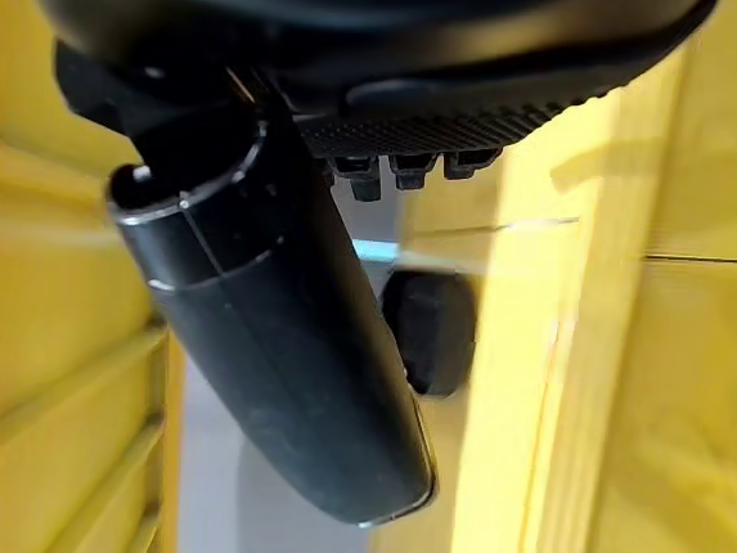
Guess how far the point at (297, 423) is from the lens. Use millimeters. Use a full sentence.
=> Along the camera's viewing axis, the point at (297, 423) is 80 millimeters out.
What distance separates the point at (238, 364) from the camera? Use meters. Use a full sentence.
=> The point at (238, 364) sits 0.073 meters from the camera.
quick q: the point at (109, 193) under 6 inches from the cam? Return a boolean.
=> true
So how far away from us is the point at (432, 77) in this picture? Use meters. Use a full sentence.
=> From the lens, the point at (432, 77) is about 0.057 meters away.
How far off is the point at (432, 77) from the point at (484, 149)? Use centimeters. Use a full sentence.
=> Measured in 3D, the distance from the point at (484, 149) to the point at (432, 77) is 4.0 centimeters.
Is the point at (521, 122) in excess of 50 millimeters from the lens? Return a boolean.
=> true
